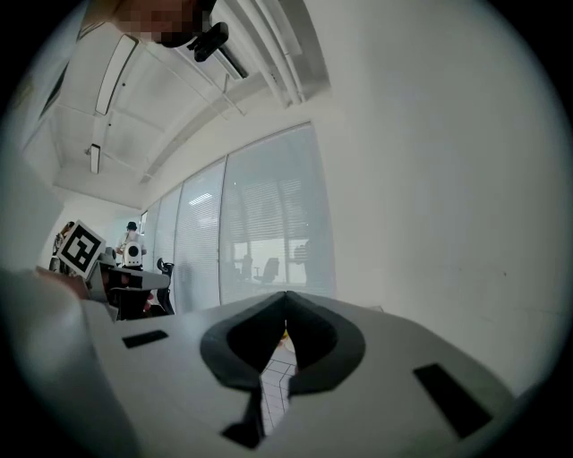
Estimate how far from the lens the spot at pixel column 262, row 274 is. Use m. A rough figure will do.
1.06m.
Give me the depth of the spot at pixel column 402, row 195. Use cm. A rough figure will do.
73cm.
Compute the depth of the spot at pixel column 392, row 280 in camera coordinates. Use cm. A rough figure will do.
68cm.
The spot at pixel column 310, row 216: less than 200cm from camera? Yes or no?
Yes.
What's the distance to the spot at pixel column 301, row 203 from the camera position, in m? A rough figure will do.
1.03m.
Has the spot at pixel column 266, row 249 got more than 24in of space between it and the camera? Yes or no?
Yes.
